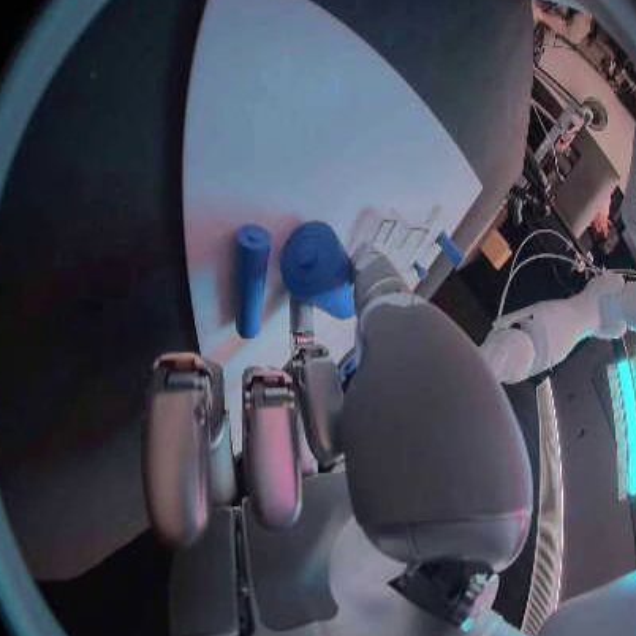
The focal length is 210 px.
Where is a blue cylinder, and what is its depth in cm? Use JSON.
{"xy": [253, 277], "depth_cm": 8.3}
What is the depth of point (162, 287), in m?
0.069
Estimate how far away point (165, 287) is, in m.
0.070
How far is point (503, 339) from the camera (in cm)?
31.6
